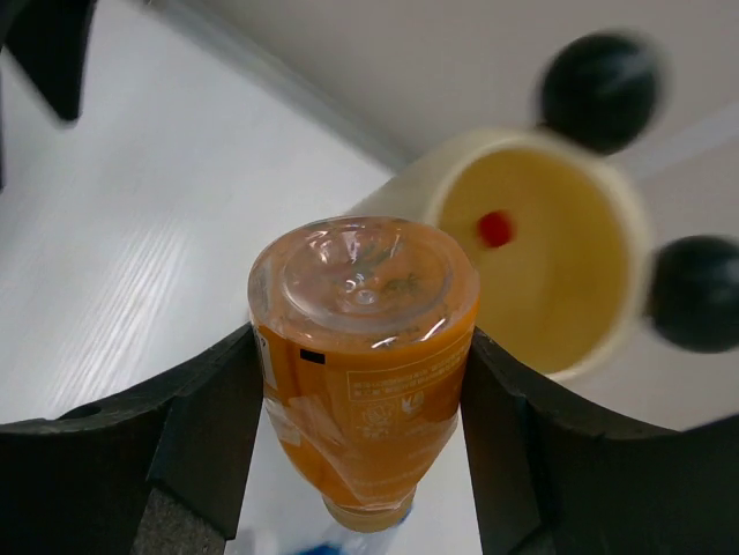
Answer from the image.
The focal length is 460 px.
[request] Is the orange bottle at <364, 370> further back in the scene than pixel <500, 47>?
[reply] no
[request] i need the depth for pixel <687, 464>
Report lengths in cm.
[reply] 4.1 cm
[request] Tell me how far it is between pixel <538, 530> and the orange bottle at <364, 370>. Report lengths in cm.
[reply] 4.8 cm
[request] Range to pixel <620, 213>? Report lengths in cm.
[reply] 28.5 cm
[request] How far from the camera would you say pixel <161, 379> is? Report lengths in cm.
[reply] 9.5 cm
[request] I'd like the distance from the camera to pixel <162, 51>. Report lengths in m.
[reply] 0.506 m
